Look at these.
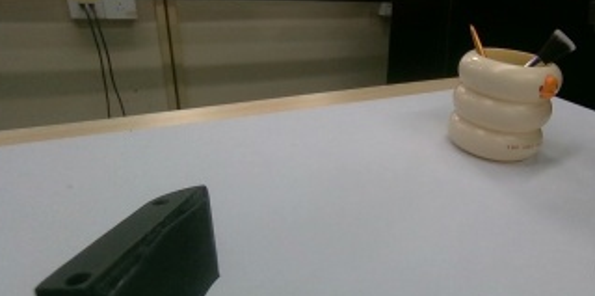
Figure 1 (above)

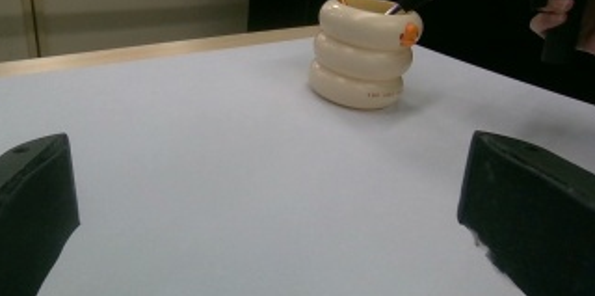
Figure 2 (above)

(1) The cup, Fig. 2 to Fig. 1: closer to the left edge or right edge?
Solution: Right edge
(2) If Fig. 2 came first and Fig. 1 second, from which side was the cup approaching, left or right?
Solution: Left
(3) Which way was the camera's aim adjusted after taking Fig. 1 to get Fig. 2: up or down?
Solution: Down
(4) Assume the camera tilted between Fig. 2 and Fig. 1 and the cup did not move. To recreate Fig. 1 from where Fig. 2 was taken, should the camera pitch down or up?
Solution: Up
